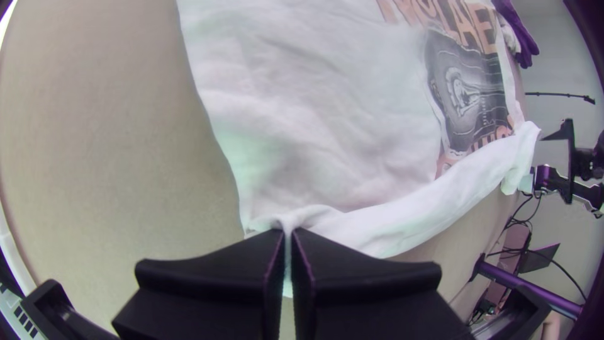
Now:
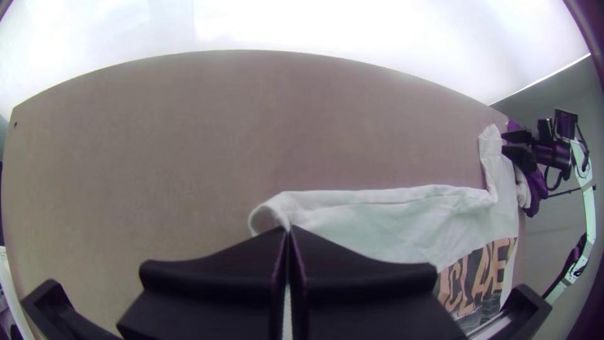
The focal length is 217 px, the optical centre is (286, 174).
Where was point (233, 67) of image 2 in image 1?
out of view
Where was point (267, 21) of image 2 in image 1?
out of view
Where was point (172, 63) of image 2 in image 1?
out of view
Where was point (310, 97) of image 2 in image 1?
out of view
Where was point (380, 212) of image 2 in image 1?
out of view
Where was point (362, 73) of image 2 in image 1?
out of view
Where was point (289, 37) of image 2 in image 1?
out of view
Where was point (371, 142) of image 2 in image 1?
out of view
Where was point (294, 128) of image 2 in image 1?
out of view
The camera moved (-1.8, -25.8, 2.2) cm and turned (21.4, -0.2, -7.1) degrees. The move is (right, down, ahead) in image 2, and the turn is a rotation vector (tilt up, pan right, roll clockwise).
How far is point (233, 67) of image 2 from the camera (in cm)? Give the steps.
In image 1: out of view, so can't triangulate
Estimated depth ≈ 16.1 cm
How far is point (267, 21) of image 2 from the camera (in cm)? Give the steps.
In image 1: out of view, so can't triangulate
Estimated depth ≈ 19.1 cm
